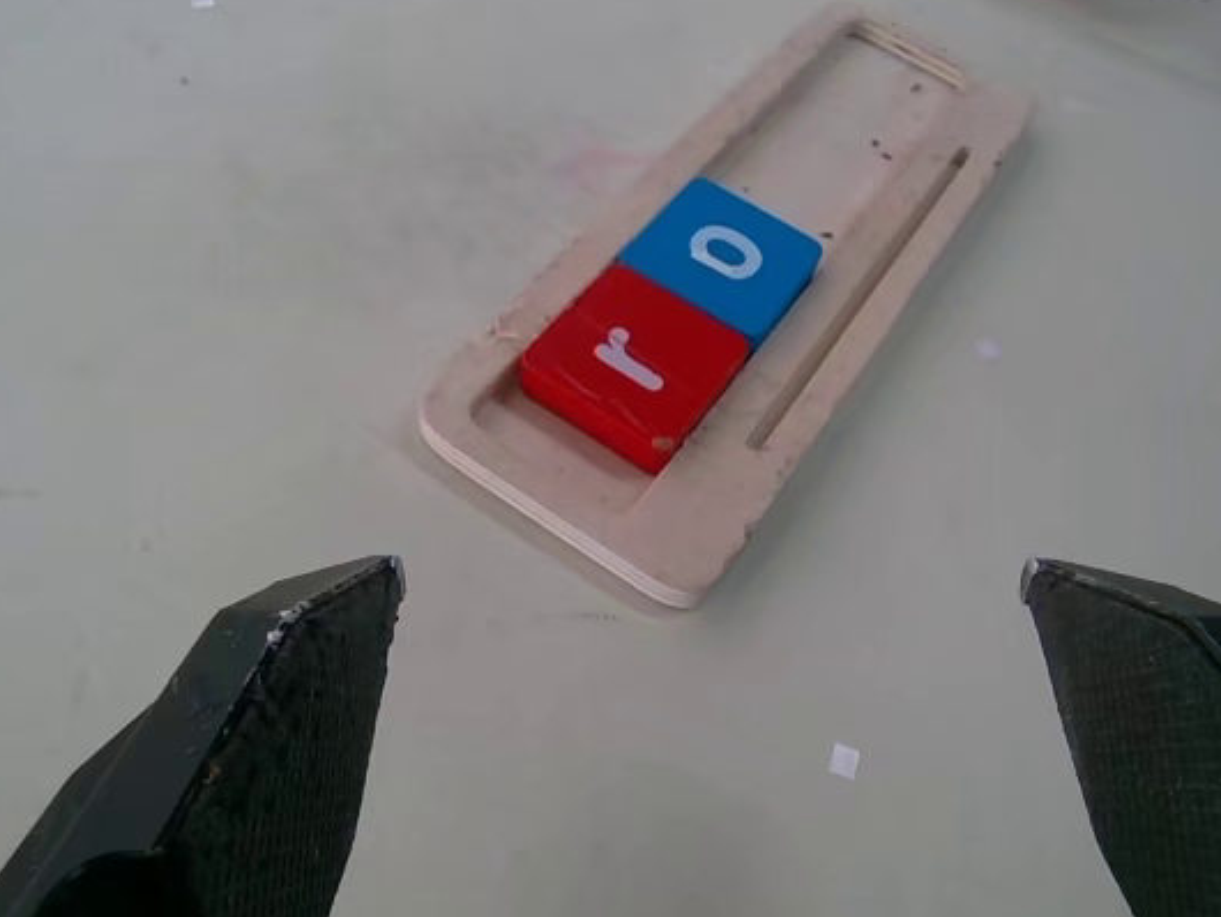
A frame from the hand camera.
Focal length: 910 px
Tell me if the tray would slide into a 4 inches opening without touching the sides. True or false?

True

